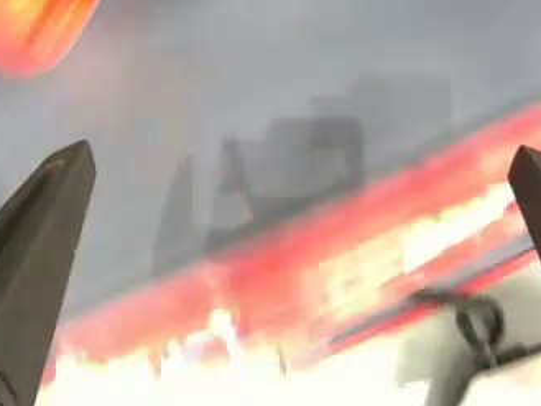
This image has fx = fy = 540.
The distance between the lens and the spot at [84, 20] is 287mm.
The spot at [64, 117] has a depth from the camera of 276mm.
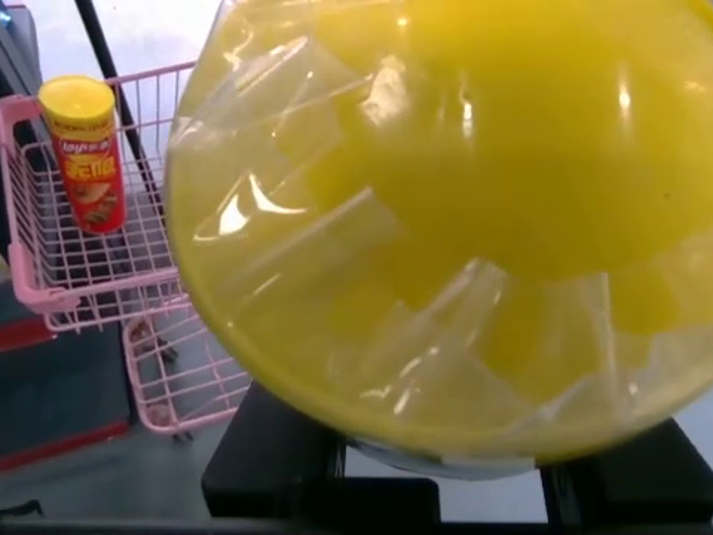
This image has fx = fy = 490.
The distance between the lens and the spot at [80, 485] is 1070mm.
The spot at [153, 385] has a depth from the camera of 1135mm.
